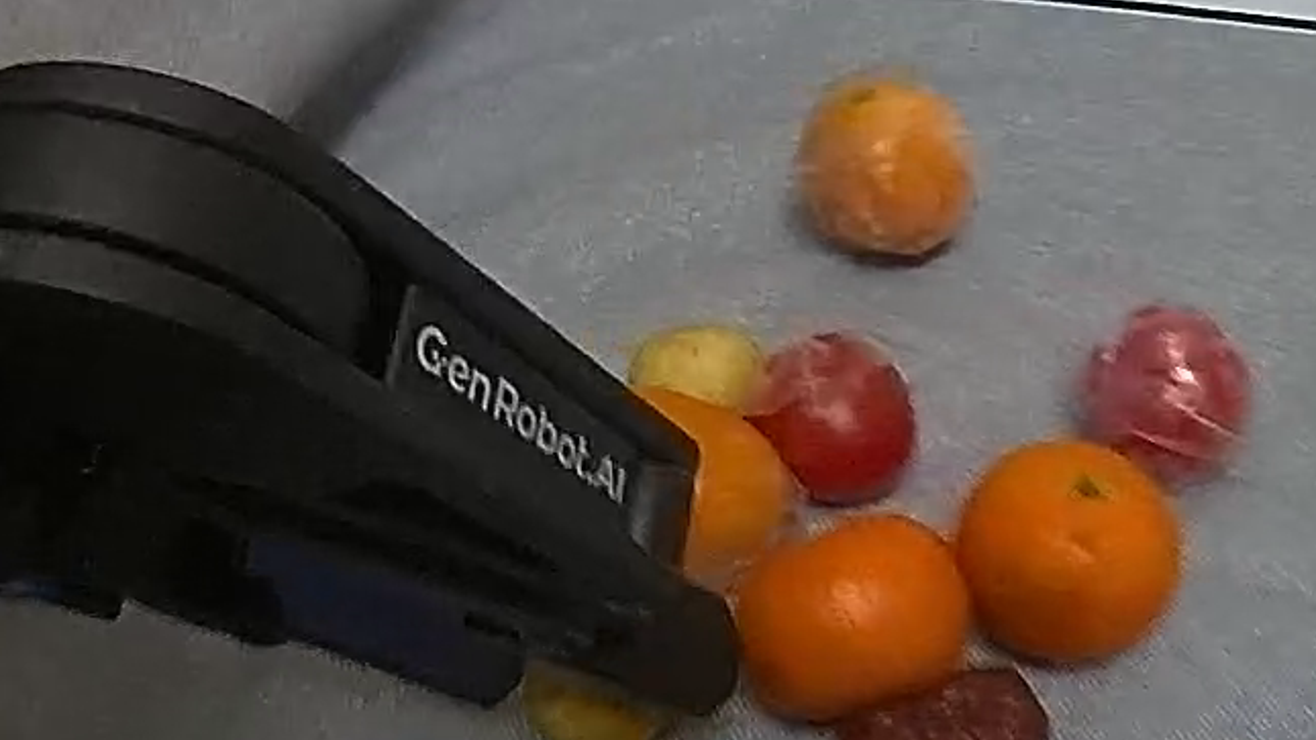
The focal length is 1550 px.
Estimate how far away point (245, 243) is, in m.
0.113
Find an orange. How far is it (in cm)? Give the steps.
Position in the image: (1064, 533)
Endpoints: (957, 552), (1182, 552)
Size in the image = 1182 - 957 = 225 px
True size ~ 3.7 cm
Depth = focal length * true size / size in the image = 1550 * 3.7 / 225 = 25.5 cm
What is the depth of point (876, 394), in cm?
28.2
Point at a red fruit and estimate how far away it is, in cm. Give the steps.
Position in the image: (837, 404)
Endpoints: (788, 347), (892, 485)
Size in the image = sqrt((892 - 788)**2 + (485 - 347)**2) = 173 px
True size ~ 3.2 cm
Depth = focal length * true size / size in the image = 1550 * 3.2 / 173 = 28.7 cm
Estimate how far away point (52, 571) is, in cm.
15.1
